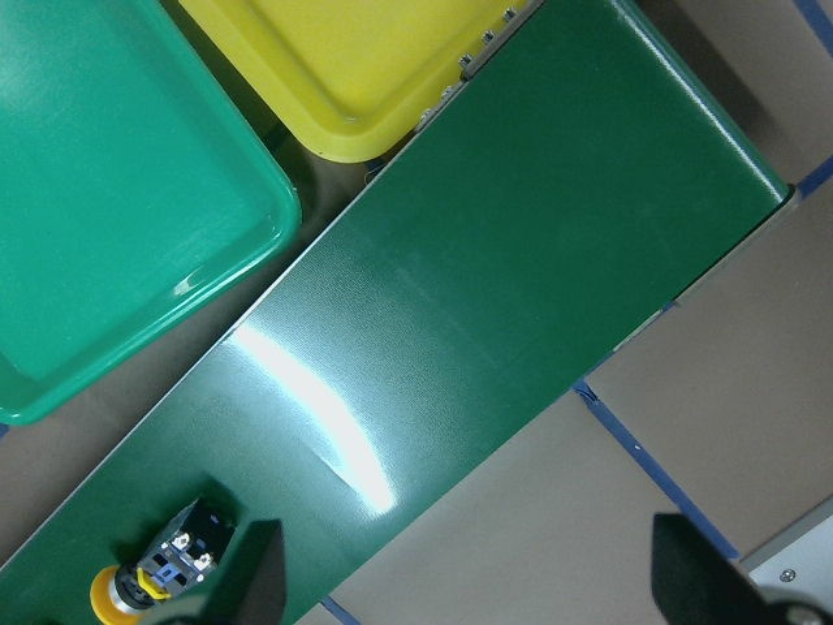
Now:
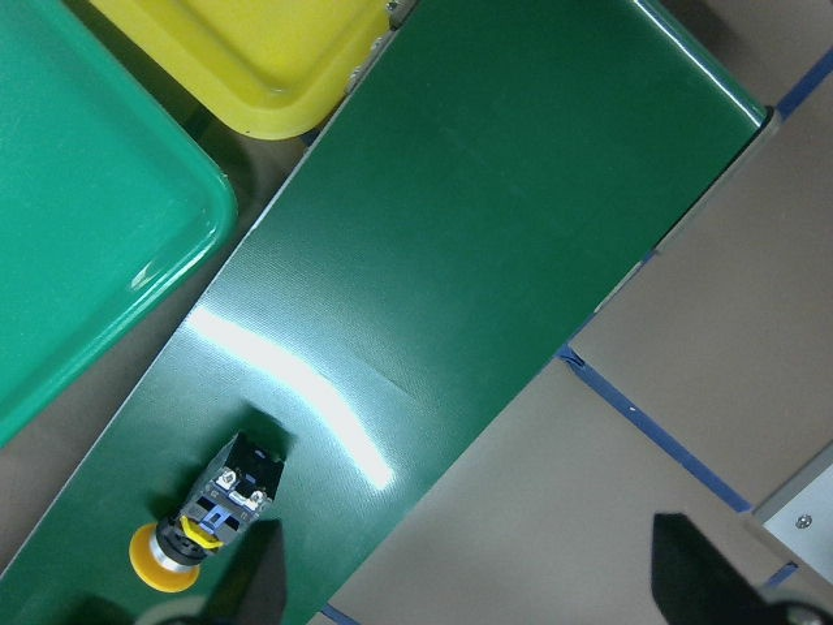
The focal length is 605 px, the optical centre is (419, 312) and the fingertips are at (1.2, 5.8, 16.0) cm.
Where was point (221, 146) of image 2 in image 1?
[294, 161]
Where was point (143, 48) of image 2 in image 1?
[233, 63]
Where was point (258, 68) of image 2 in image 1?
[335, 97]
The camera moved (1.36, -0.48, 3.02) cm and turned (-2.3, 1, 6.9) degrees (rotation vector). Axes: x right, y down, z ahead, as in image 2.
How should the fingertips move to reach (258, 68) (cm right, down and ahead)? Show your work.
In image 1: (335, 97)
Lens distortion: small
With the camera's turn undone = (335, 97) rotated by (2.3, -1, -6.9) degrees = (296, 81)
Parallax in x = 296 - 258 = 38 px
Pixels from centre = 296 - 419 = -123 px
Depth = (focal length * move right - pixels from centre * move ahead) / parallax = (605 * 1.36 - (-123) * 3.02) / 38 = (822.8 - (-371.46)) / 38 = 1194.26 / 38 = 31.4 cm
Right of the camera = (x - centre x) * depth / focal length = (258 - 419) * 31.4 / 605 = -8.4 cm
Down from the camera = (y - centre y) * depth / focal length = (68 - 312) * 31.4 / 605 = -12.7 cm
Offset = (right, down, depth) - fingertips = (-8.4, -12.7, 31.4) - (1.2, 5.8, 16.0) = (-9.6, -18.5, 15.4) cm
Would closing now pinch that exact spot? no
